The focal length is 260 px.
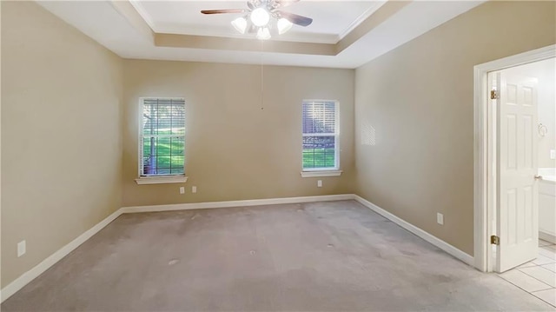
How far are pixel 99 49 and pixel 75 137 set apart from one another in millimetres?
1341

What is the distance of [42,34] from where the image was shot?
2.49 m

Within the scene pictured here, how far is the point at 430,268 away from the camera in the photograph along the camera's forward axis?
8.26 feet

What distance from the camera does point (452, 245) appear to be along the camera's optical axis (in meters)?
2.83

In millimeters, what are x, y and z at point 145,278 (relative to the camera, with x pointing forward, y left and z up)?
(2367, 1214, -1122)

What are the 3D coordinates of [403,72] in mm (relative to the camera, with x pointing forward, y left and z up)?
(3605, -1751, 1164)

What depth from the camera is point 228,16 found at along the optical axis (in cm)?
326

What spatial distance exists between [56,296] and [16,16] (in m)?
2.37

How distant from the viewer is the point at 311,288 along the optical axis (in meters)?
2.20

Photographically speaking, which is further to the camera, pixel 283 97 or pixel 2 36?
pixel 283 97

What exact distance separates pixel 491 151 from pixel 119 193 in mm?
5051

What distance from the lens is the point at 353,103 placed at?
16.8 feet

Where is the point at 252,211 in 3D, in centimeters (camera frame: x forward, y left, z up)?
(442, 44, -95)

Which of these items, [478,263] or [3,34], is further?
[478,263]

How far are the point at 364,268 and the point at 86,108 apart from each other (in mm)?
3767

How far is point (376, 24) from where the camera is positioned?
9.97ft

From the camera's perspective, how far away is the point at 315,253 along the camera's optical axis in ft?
9.39

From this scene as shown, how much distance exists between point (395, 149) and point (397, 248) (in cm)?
152

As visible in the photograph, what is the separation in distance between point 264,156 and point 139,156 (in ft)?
7.10

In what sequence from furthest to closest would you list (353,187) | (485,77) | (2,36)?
1. (353,187)
2. (485,77)
3. (2,36)

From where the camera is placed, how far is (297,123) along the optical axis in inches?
194

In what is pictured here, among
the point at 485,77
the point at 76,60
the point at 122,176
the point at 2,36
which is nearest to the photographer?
the point at 2,36

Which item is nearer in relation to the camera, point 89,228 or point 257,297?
point 257,297
